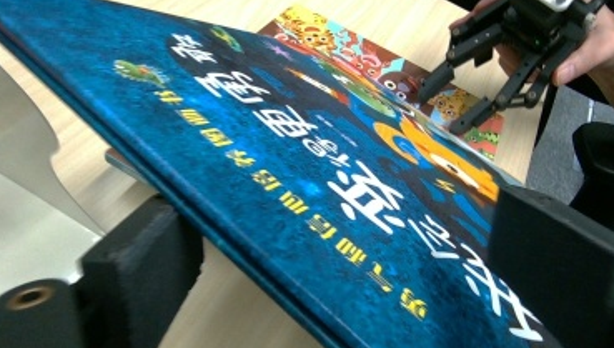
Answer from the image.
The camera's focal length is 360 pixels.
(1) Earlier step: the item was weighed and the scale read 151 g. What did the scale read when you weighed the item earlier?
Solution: 151 g
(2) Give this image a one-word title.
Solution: Book
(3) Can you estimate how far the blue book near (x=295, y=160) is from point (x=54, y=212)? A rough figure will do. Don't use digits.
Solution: Two hundred twenty-eight millimetres
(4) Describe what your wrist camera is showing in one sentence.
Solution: A large dark-blue picture book with white and yellow Chinese lettering is tilted between dark gripper fingers, with another colourful illustrated cover on the wooden table behind it and a hand holding a black gripper-like device at the upper right.
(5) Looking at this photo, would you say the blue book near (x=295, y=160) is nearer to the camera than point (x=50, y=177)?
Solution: Yes
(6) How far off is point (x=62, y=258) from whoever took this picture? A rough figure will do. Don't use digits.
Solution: Two hundred thirty-nine millimetres
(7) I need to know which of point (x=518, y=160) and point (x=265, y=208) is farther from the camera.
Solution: Point (x=518, y=160)
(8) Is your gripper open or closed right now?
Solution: Open, around the book
